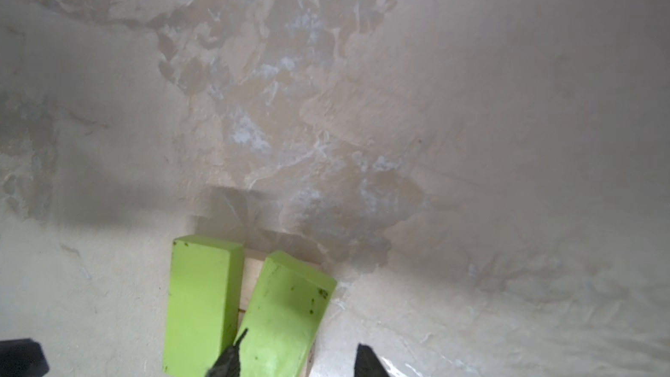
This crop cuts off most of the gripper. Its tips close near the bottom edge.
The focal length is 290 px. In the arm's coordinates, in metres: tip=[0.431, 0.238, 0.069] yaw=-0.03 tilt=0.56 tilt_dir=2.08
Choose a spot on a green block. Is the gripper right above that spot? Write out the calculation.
Green block: at (206, 260)
Going straight down, the gripper lands at: (310, 339)
Gap right in the image ≈ -0.046 m
Gap up in the image ≈ 0.028 m
Image right, in the arm's axes = (cos(yaw), sin(yaw)) = (cos(-0.03), sin(-0.03)) = (1.000, -0.030)
Image up, in the arm's axes = (-sin(yaw), cos(yaw)) = (0.030, 1.000)
Move = gap right * image right + gap up * image up = -0.046 * (1.000, -0.030) + 0.028 * (0.030, 1.000) = (-0.045, 0.029) m
Goal = tip + move = (0.431, 0.238) + (-0.045, 0.029) = (0.386, 0.267) m
Length of the move = sqrt((-0.045)^2 + 0.029^2) = 0.054 m
Lined up (within 0.02 m)? 0.054 >= 0.02, so no
